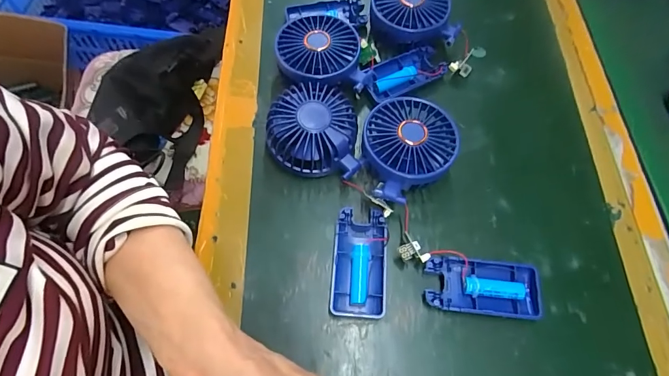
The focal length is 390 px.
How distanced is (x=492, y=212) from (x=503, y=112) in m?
0.121

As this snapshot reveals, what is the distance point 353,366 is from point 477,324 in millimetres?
109

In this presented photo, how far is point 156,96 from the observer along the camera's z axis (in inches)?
24.62

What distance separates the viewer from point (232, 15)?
47.3cm

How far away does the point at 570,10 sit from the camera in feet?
1.611

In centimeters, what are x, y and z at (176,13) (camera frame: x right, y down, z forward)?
(-44.1, -48.9, 109.9)

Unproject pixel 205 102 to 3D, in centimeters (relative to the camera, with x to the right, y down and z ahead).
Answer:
(-23.0, -15.3, 70.1)

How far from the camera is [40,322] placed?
207mm

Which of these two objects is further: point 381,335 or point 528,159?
point 528,159

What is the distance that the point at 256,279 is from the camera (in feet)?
1.112

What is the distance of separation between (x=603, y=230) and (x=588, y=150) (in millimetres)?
84

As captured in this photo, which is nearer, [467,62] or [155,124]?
[467,62]

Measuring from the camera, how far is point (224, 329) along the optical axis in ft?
0.754

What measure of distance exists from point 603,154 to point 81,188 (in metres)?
0.468

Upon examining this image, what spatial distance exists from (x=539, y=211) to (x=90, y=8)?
1.291 metres

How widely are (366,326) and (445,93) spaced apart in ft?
0.865

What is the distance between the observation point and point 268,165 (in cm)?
38.4

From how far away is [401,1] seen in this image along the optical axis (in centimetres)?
43.3

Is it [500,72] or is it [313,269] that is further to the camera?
[500,72]

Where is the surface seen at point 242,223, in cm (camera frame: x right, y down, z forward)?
(-8.3, 3.2, 35.3)

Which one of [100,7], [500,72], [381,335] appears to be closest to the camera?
[381,335]

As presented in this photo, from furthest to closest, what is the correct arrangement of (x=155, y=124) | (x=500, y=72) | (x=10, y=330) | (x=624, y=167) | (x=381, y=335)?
(x=155, y=124) > (x=500, y=72) > (x=624, y=167) > (x=381, y=335) > (x=10, y=330)

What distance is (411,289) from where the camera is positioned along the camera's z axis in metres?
0.341
